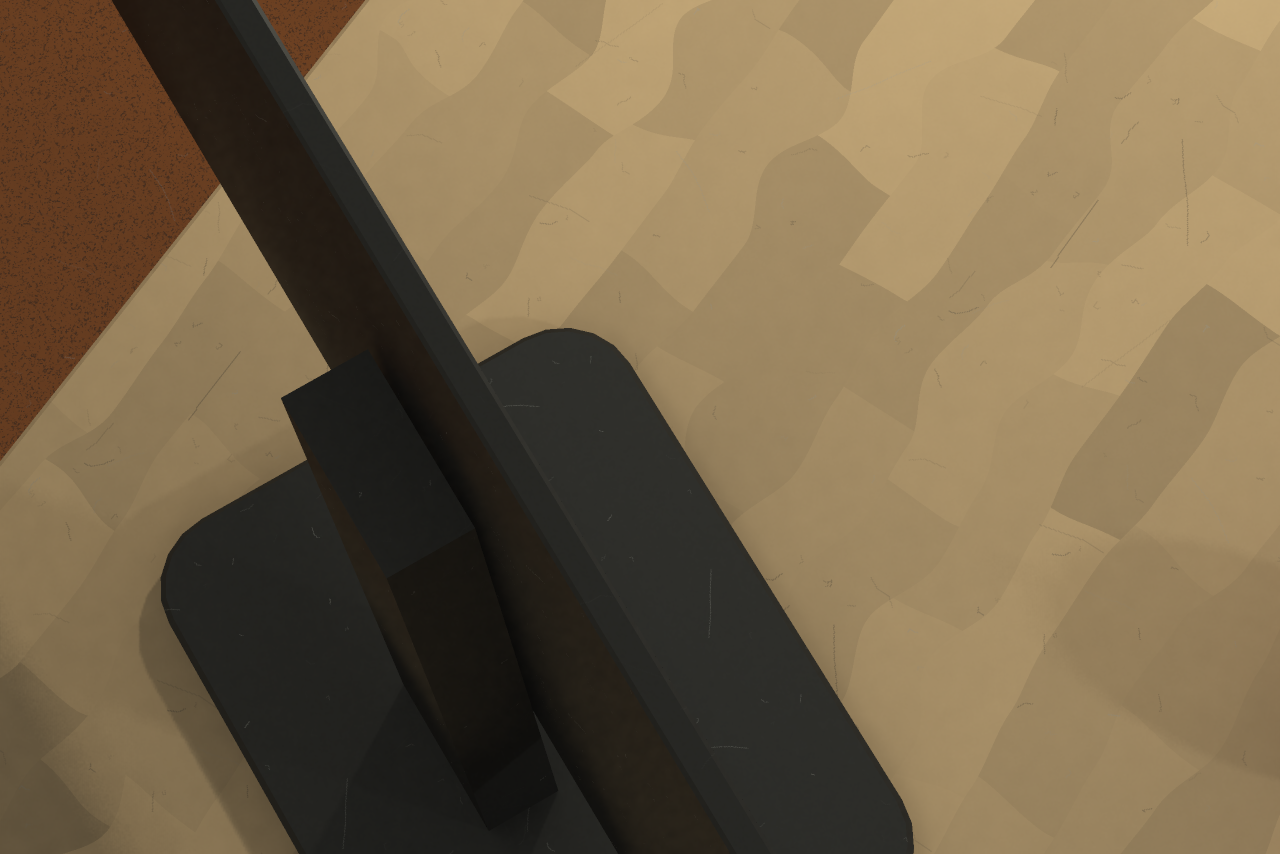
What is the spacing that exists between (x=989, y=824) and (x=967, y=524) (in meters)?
0.098

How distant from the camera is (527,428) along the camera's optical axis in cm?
125.1

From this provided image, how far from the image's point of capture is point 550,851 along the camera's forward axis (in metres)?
1.205

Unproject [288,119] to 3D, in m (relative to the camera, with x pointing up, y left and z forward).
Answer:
(0.068, 0.078, 0.858)

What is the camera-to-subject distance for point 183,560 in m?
1.243

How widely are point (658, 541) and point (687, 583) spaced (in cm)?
1.7

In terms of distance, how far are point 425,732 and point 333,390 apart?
0.271 metres

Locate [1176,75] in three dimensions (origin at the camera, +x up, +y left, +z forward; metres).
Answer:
(0.117, -0.178, 1.290)

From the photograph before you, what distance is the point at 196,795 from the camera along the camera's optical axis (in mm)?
1228

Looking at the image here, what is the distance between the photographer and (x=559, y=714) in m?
1.050

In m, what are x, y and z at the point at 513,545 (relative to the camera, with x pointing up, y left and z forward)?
(-0.027, 0.029, 0.896)

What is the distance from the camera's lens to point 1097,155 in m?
1.282

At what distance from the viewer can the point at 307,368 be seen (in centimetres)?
127.3

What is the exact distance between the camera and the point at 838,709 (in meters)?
1.215

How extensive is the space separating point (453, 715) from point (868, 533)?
0.686ft

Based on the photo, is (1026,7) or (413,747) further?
(1026,7)

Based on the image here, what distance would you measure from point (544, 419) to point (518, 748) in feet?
0.471

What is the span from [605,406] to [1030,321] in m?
0.141

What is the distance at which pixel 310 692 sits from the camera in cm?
122.6
